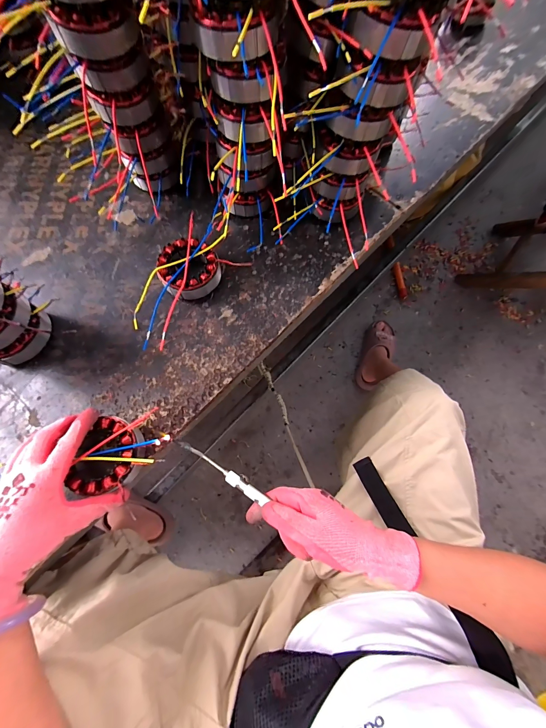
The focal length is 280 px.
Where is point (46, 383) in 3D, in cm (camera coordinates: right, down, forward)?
(-30.4, 2.6, 38.1)

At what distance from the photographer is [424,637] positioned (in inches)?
12.21

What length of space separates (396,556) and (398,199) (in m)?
0.523

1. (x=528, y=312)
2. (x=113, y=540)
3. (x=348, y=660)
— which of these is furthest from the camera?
(x=528, y=312)

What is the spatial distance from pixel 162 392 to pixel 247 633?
1.058 ft

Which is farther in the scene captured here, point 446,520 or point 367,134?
point 446,520

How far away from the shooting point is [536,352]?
963 millimetres

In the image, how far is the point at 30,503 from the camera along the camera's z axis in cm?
25.9

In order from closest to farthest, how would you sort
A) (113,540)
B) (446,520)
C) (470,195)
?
(446,520), (113,540), (470,195)

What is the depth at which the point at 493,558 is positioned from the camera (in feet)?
0.885

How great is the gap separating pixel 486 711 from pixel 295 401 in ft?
2.455

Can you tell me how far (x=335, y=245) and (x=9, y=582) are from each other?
53.9 cm

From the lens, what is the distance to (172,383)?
0.385 metres

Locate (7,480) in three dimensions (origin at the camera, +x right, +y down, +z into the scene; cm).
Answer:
(-26.3, 11.6, 28.1)

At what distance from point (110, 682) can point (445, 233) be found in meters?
1.441

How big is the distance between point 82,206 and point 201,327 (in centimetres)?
30.3

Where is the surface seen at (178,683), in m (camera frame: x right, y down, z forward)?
(-0.098, 0.334, 0.296)

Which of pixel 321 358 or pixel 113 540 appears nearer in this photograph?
pixel 113 540

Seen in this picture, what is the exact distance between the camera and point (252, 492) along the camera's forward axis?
31.4 cm

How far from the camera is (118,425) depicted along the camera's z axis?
0.331m

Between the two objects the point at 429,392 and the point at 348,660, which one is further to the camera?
the point at 429,392

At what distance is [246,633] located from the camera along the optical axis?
35.5 centimetres

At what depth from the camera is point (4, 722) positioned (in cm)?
21.2
